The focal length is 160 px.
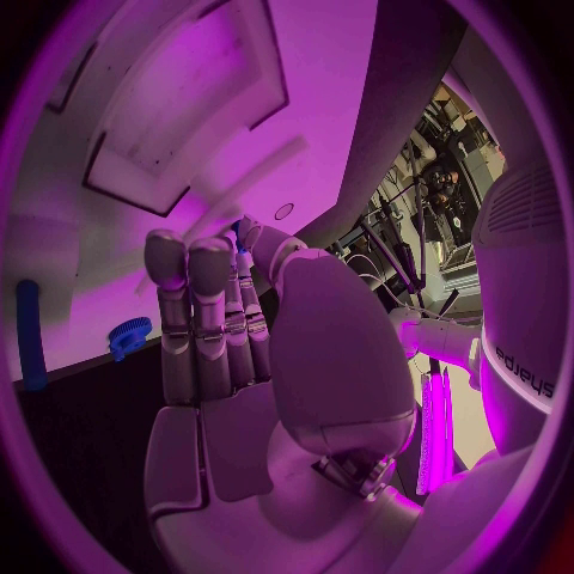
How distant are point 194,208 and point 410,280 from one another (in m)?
0.768

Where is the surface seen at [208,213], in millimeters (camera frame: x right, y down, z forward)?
(-52, -41, 101)

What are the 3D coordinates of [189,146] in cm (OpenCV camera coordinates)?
(-3.7, -4.5, 4.9)

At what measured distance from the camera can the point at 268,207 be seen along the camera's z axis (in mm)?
135

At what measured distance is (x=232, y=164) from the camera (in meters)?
0.080

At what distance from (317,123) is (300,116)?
0.056 ft

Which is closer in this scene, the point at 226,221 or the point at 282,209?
the point at 226,221

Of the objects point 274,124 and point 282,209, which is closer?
point 274,124

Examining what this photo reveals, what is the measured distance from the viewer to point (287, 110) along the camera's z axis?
0.068m

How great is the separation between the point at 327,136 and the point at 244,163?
67mm

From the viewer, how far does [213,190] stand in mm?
88

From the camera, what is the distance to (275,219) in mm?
160

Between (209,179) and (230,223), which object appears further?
(230,223)

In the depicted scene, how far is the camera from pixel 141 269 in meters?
0.099

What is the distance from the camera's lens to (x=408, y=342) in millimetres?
381

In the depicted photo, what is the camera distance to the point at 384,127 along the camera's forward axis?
12.0 cm

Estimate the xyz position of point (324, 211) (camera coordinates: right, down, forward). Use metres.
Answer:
(0.067, -0.096, 0.239)

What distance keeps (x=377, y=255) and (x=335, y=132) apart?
1.427 m

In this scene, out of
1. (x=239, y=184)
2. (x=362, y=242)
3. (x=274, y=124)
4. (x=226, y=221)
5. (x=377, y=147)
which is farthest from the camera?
(x=362, y=242)

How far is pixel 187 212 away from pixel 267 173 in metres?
0.057

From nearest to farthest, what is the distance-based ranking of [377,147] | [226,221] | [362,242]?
[226,221] < [377,147] < [362,242]

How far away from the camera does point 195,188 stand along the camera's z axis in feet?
0.258

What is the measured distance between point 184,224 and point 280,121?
81mm
